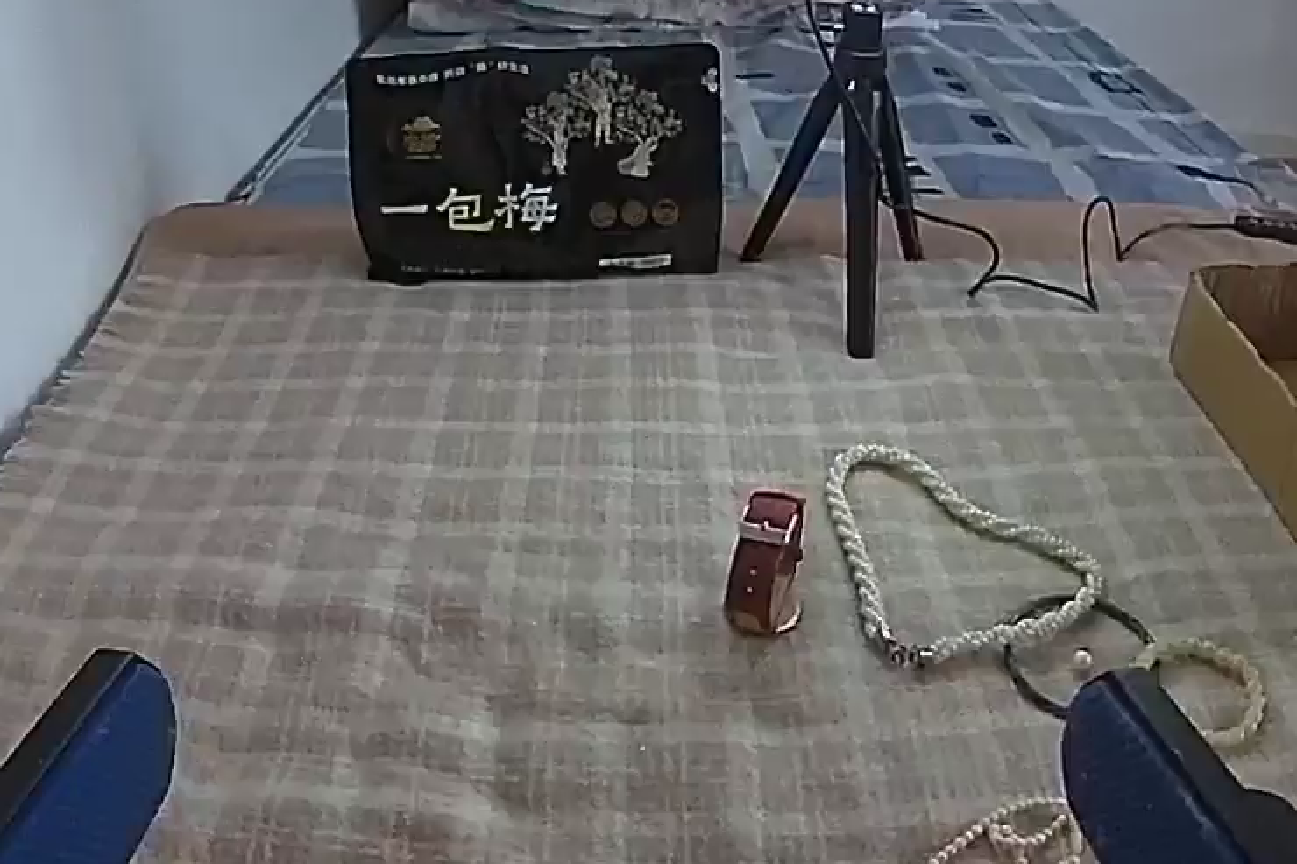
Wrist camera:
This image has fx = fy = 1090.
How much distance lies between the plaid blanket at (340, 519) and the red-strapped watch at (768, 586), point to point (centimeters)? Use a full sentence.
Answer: distance from the plaid blanket at (340, 519) to the red-strapped watch at (768, 586) is roughly 20.5 centimeters
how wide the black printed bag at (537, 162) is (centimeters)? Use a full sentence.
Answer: The real-world width of the black printed bag at (537, 162) is close to 15.5 centimeters.
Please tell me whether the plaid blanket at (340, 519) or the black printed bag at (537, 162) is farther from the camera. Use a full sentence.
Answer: Depth comparison of the plaid blanket at (340, 519) and the black printed bag at (537, 162): the farther is the black printed bag.
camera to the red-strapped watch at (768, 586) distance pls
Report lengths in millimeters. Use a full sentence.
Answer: The camera is separated from the red-strapped watch at (768, 586) by 405 millimeters.
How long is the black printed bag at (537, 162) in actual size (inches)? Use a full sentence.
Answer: The real-world length of the black printed bag at (537, 162) comes to approximately 9.4 inches.
